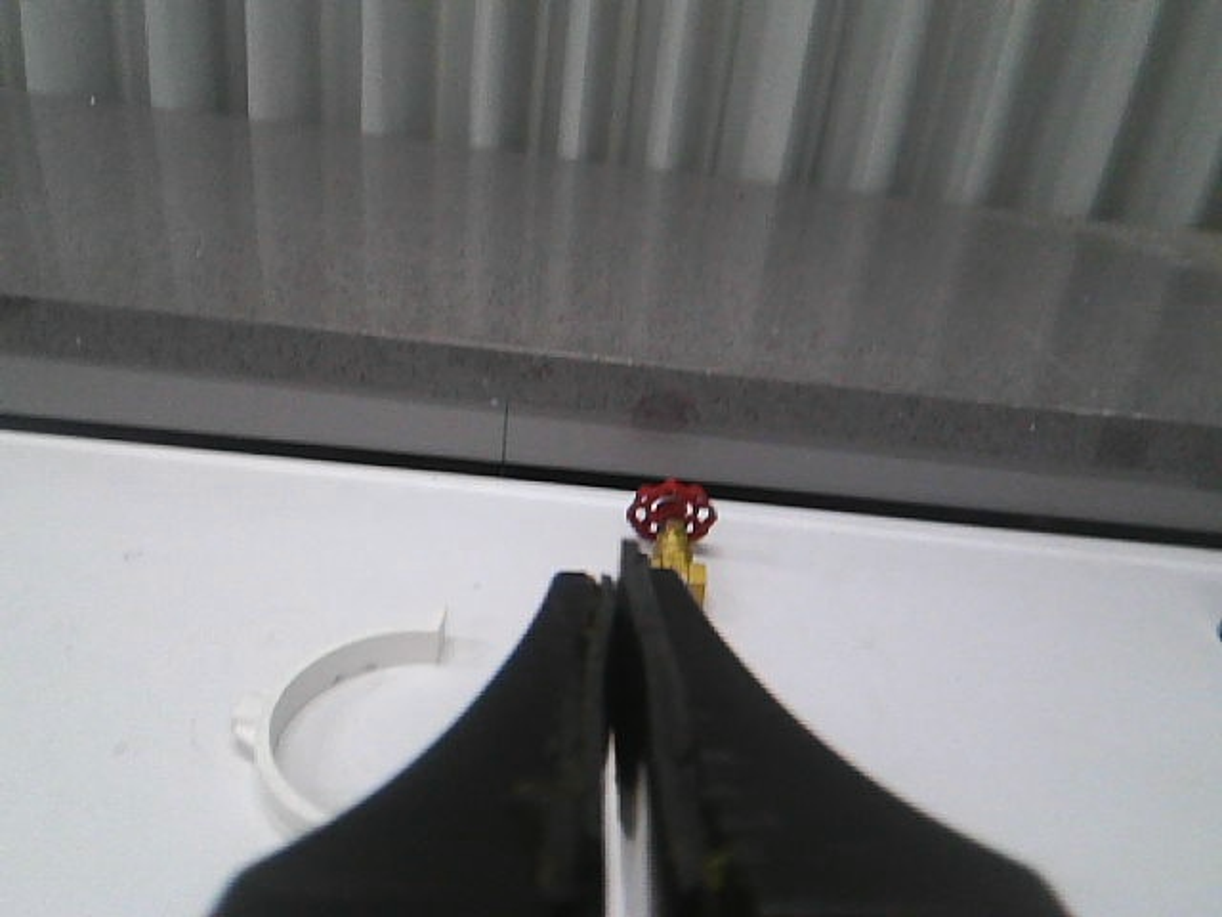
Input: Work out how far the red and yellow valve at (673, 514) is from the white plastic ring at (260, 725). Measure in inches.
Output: 9.8 inches
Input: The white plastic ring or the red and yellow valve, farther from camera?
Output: the red and yellow valve
